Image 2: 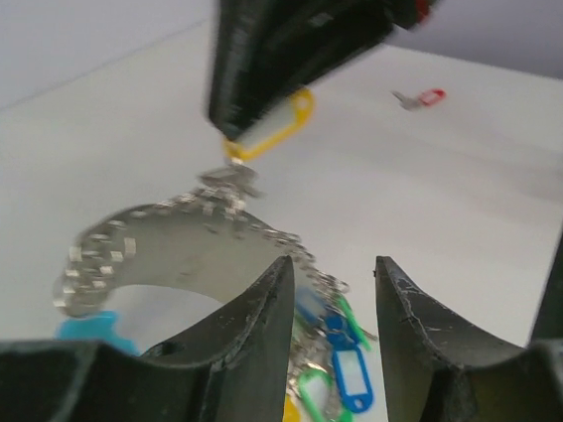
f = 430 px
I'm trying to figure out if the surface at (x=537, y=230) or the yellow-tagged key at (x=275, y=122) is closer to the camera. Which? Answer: the yellow-tagged key at (x=275, y=122)
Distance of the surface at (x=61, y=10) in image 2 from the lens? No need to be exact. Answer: 0.65 m
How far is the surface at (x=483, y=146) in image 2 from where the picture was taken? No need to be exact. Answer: 0.47 m
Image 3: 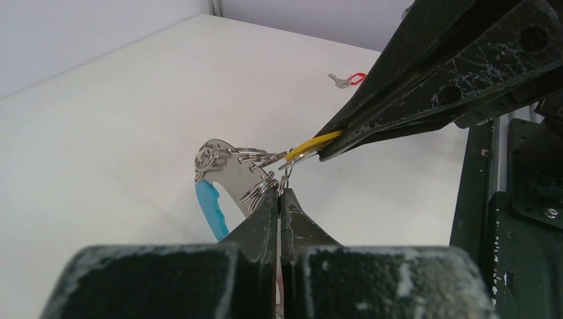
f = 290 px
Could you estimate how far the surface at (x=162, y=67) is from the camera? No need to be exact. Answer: 0.57 m
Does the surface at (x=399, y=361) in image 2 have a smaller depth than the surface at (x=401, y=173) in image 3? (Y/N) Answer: Y
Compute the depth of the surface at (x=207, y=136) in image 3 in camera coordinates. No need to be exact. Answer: 0.42 m
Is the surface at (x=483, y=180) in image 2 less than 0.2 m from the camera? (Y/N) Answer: N
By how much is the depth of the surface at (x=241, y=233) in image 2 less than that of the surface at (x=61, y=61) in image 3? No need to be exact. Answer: 0.33 m
